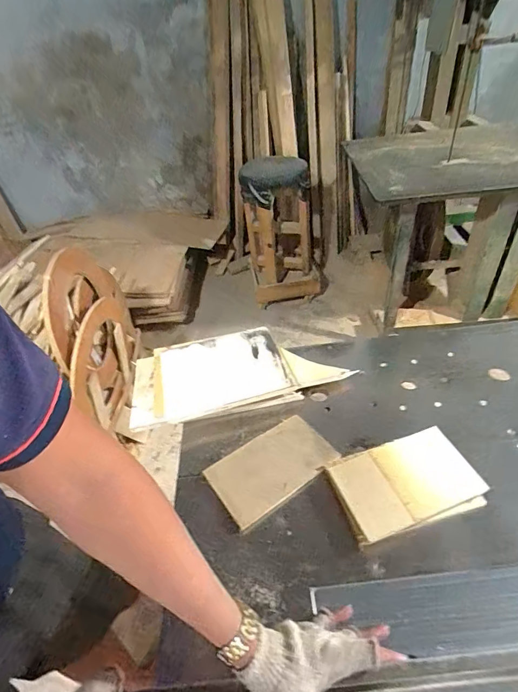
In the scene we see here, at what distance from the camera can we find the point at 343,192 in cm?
212.2

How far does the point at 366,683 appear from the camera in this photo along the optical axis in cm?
40.0

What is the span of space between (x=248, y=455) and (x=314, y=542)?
16.7 centimetres

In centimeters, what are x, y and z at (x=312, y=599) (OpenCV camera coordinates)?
(6.8, 32.0, 49.1)

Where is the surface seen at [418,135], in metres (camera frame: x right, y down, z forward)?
(0.590, -0.778, 1.437)

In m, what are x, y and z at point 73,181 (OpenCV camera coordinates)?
(-1.090, -0.969, 2.284)

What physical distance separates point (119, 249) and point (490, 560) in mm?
2088

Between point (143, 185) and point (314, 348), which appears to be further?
point (143, 185)

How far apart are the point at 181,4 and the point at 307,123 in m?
0.938

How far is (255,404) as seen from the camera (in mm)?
710

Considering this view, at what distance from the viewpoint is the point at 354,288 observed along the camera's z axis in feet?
6.298

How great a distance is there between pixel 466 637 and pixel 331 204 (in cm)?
215.4

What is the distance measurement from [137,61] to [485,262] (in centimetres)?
215.4

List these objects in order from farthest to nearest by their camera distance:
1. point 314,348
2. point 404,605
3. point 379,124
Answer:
point 379,124, point 314,348, point 404,605

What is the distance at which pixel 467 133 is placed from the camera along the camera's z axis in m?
1.441

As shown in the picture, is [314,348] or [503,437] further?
[314,348]

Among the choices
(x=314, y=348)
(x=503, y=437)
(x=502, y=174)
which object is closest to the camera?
(x=503, y=437)

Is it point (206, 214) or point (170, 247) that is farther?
point (206, 214)

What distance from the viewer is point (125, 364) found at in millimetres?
1430

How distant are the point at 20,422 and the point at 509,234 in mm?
1628

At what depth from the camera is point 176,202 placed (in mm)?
2347

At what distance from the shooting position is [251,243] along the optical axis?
2117 millimetres

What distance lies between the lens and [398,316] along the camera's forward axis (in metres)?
1.633
